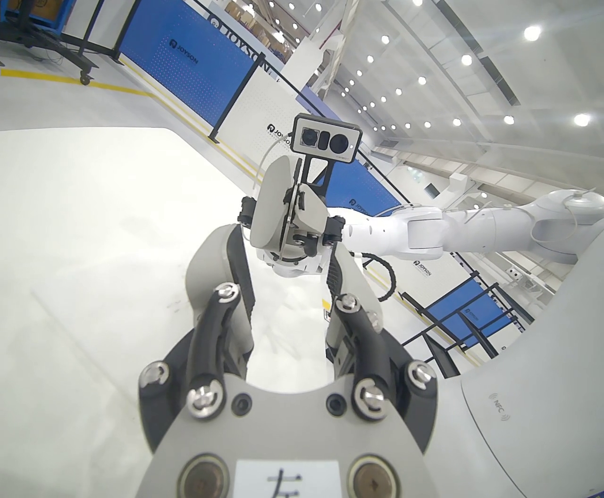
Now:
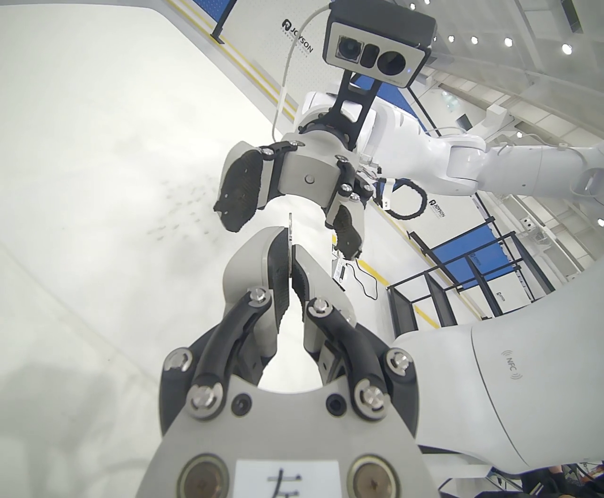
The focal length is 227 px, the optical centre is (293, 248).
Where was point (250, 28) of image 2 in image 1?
[241, 130]
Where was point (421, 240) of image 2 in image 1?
[414, 300]
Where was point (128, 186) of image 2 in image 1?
[150, 270]
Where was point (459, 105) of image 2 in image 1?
[424, 177]
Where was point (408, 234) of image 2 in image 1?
[401, 295]
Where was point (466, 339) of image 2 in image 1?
[458, 392]
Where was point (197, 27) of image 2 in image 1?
[196, 131]
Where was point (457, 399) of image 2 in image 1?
[459, 452]
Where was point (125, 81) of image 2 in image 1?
[149, 187]
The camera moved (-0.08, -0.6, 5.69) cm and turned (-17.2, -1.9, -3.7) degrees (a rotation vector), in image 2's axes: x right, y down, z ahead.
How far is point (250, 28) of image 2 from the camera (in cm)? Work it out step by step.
Match in image 1: (241, 130)
Lens distortion: too large to triangulate
Estimated depth ≈ 223.5 cm
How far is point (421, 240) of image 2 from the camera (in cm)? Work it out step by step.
Match in image 1: (414, 300)
Lens distortion: small
With the camera's turn undone = (414, 300) rotated by (17.2, 1.9, 3.7) degrees = (419, 239)
Disparity in x = 419 - 421 = -2 px, too small to triangulate
Estimated depth ≈ 401.7 cm
